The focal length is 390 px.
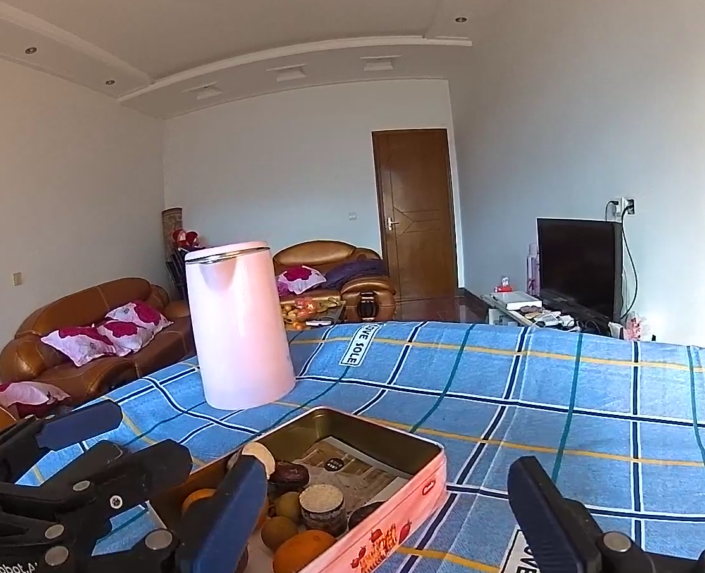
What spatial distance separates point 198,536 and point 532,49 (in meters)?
2.909

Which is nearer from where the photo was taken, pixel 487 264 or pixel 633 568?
pixel 633 568

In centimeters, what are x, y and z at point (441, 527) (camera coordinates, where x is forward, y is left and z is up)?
(23.9, -6.3, -17.5)

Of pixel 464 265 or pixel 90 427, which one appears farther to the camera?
pixel 464 265

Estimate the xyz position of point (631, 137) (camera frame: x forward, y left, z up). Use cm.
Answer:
(132.8, -120.6, 74.3)

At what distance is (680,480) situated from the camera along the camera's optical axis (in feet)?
0.706

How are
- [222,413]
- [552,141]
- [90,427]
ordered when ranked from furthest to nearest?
[552,141]
[222,413]
[90,427]

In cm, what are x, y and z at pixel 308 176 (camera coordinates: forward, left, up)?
(440.0, 52.2, 128.7)

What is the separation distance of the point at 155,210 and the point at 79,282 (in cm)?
158.4

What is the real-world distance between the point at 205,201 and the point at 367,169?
1.950 meters

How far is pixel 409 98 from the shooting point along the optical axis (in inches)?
169.22

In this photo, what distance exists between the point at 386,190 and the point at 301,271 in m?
1.487

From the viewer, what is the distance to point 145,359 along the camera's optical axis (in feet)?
7.198

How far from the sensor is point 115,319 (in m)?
2.552

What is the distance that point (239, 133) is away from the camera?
170.04 inches

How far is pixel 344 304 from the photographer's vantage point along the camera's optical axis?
3.344m

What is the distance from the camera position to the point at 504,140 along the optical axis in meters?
2.868

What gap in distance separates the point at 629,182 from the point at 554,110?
0.844m

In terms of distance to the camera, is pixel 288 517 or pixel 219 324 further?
pixel 219 324

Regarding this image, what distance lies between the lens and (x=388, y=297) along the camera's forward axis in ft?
11.547

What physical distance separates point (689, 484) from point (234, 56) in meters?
4.327

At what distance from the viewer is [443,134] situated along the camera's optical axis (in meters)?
4.396

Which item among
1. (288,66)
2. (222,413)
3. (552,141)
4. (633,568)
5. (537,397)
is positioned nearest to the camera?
(633,568)
